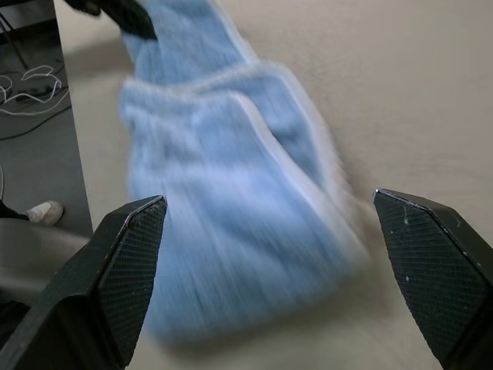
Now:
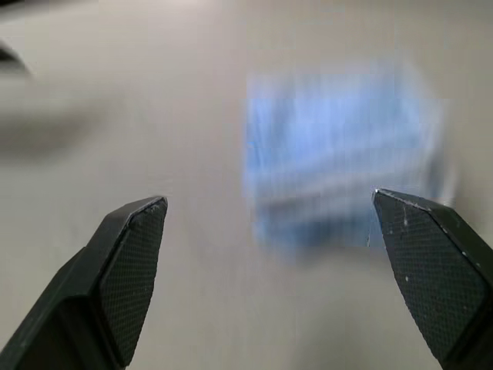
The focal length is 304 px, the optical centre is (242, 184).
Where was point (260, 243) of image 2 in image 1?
hidden
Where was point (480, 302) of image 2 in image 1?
on the gripper
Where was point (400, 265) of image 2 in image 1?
on the gripper
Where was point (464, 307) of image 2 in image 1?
on the gripper
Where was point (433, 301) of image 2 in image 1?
on the gripper
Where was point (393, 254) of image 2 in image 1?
on the gripper
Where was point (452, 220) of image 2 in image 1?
on the gripper
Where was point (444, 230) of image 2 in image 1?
on the gripper
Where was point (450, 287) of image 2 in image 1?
on the gripper
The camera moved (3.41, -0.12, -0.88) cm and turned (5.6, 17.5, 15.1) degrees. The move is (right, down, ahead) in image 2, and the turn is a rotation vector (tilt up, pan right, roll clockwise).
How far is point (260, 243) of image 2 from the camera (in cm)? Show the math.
In image 1: hidden, so can't triangulate
Depth by eye ≈ 18.2 cm
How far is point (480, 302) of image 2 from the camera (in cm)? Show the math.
In image 1: it moves with the camera, so can't triangulate
Depth by eye ≈ 5.8 cm
